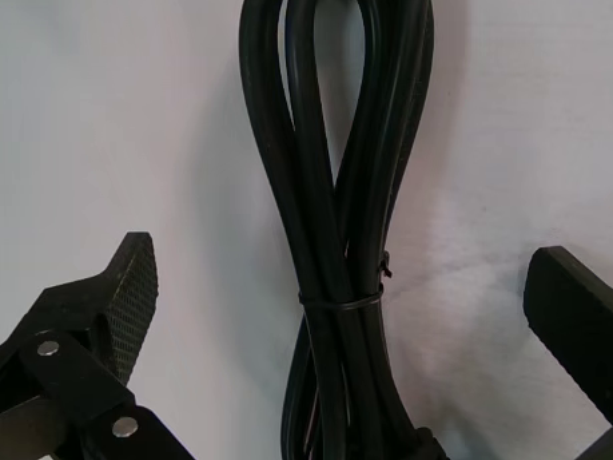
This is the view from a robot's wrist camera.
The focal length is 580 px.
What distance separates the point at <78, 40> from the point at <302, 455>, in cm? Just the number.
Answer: 16.3
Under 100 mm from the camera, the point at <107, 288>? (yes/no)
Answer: No
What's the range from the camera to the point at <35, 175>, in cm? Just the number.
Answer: 23.4
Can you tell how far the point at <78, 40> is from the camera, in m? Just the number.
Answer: 0.207
